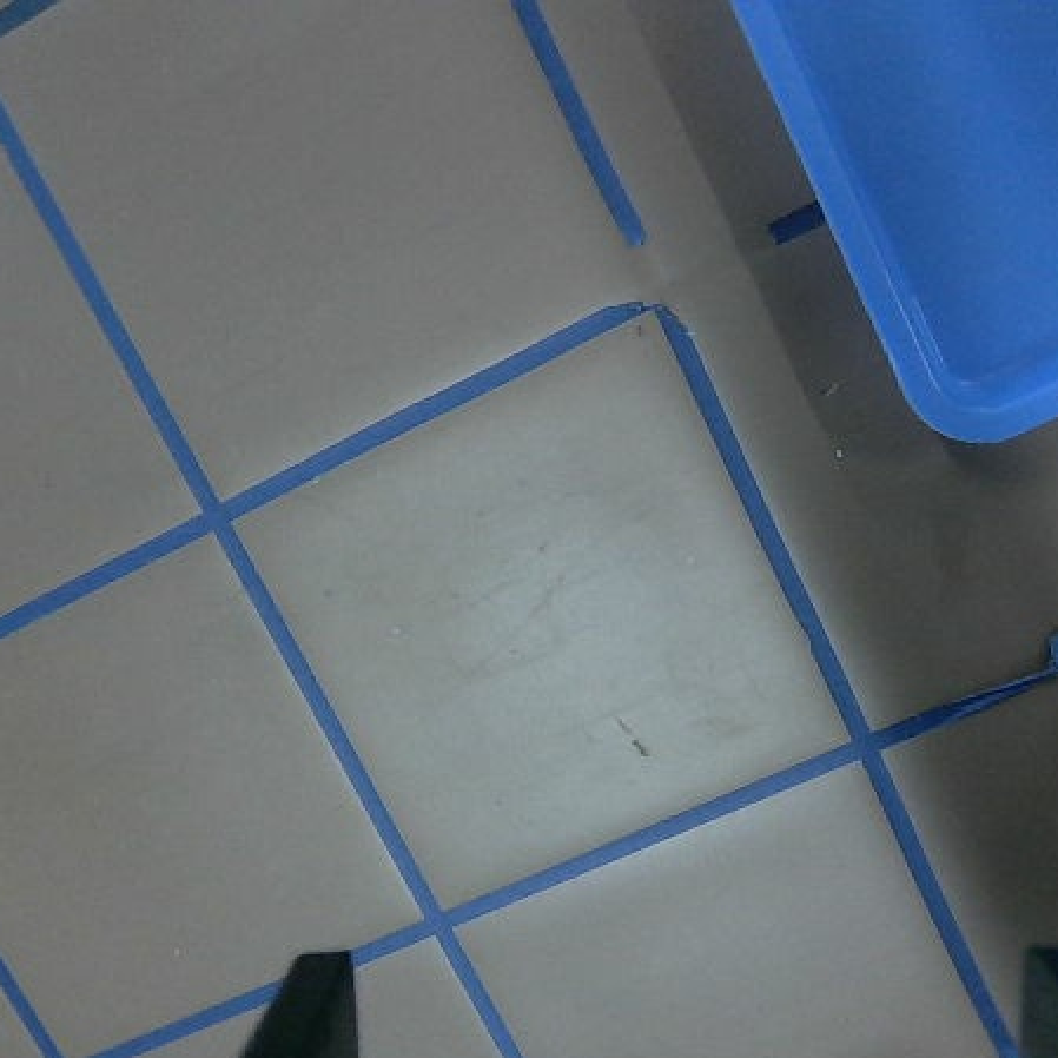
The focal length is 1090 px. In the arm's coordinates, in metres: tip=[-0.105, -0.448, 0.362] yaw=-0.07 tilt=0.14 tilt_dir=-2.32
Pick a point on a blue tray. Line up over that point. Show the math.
Blue tray: pixel (1052, 234)
Spot straight below the gripper: (702, 526)
Gap right in the image ≈ 0.153 m
Gap up in the image ≈ 0.132 m
Image right, in the arm's axes = (cos(yaw), sin(yaw)) = (cos(-0.07), sin(-0.07)) = (0.998, -0.070)
Image up, in the arm's axes = (-sin(yaw), cos(yaw)) = (0.070, 0.998)
Move = gap right * image right + gap up * image up = 0.153 * (0.998, -0.070) + 0.132 * (0.070, 0.998) = (0.162, 0.121) m
Goal = tip + move = (-0.105, -0.448) + (0.162, 0.121) = (0.057, -0.327) m
Length of the move = sqrt(0.162^2 + 0.121^2) = 0.202 m
Lined up before moving (within 0.02 m)? 0.202 >= 0.02, so no
